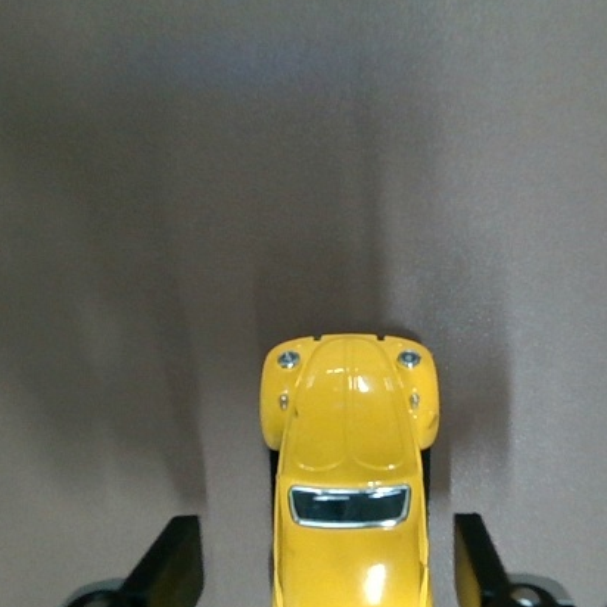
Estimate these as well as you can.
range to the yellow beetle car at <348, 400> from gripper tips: 5.3 centimeters
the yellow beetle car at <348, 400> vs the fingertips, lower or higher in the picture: higher
